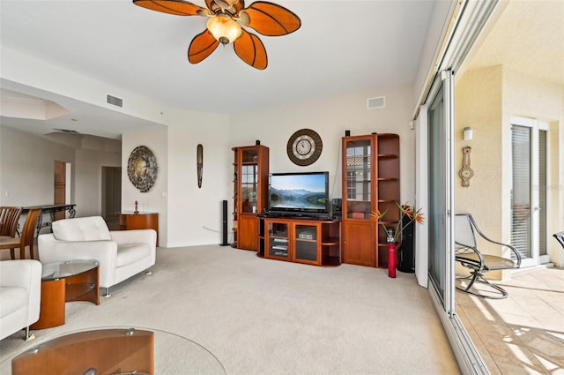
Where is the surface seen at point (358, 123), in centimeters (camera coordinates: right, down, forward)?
(128, -108, 423)

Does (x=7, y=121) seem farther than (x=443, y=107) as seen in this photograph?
Yes

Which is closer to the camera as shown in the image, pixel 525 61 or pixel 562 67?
pixel 562 67

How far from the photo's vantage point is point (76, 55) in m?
3.02

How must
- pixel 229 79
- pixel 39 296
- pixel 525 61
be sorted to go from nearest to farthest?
pixel 39 296 → pixel 525 61 → pixel 229 79

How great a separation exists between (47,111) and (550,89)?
7.08 metres

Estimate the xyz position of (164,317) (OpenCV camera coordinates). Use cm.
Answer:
(-108, 119, 230)

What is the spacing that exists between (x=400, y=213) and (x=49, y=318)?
166 inches

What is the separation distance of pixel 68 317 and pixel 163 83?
10.4 feet

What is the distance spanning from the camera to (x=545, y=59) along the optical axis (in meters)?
2.29

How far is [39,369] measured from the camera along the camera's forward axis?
1211 mm

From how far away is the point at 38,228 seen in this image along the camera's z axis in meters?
5.49

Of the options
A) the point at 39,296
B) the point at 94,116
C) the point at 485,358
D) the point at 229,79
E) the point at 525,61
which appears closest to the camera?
the point at 485,358

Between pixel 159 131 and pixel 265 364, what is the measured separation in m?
4.84

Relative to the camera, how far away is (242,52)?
2.45 meters

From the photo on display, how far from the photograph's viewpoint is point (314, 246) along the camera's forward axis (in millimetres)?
3994

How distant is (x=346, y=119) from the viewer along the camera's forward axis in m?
4.31

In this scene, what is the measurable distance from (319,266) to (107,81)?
4.24 m

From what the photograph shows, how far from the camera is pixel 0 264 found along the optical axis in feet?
6.56

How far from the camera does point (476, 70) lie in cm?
317

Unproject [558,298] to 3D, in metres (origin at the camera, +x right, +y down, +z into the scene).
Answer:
(2.64, 1.06, 2.40)

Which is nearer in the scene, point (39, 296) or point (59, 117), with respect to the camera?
point (39, 296)

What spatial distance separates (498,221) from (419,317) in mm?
1756
